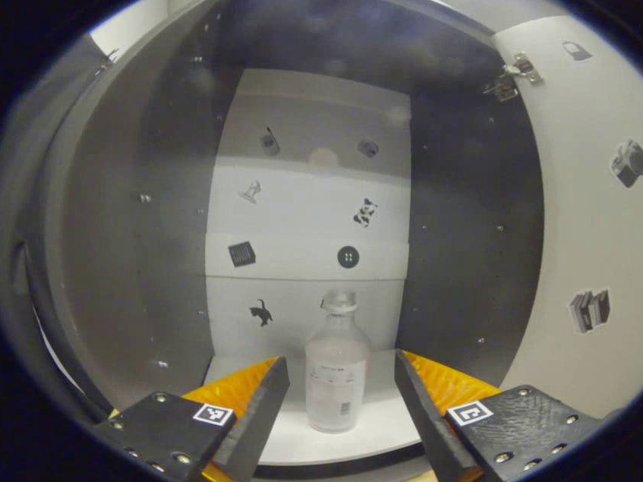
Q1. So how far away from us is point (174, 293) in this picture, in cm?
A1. 22.6 cm, roughly.

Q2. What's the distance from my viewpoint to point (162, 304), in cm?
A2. Point (162, 304) sits about 18.8 cm away.

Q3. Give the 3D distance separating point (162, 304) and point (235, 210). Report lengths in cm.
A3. Approximately 22.1 cm.

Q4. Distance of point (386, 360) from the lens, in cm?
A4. It's about 39.3 cm away.

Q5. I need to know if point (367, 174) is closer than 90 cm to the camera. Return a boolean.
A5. True

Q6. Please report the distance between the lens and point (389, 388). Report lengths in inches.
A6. It's roughly 11.7 in from the lens.

